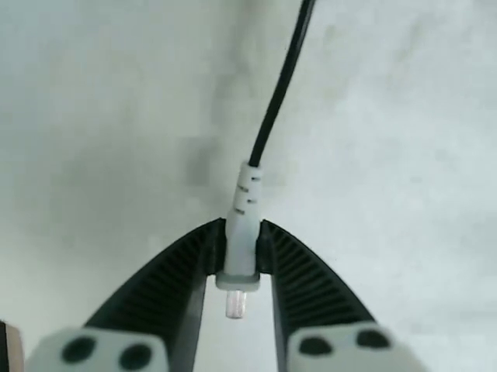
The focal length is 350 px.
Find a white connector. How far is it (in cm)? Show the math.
Pixel: (238, 278)
Edge pixels: (237, 318), (240, 171)
Span in pixels = √((240 − 237)² + (318 − 171)²) = 147 px
Actual span ≈ 5.3 cm
Distance = focal length × actual span / span in pixels = 350 × 5.3 / 147 = 12.6 cm
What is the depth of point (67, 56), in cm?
12.1
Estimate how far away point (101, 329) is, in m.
0.080
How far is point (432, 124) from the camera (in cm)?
12.6
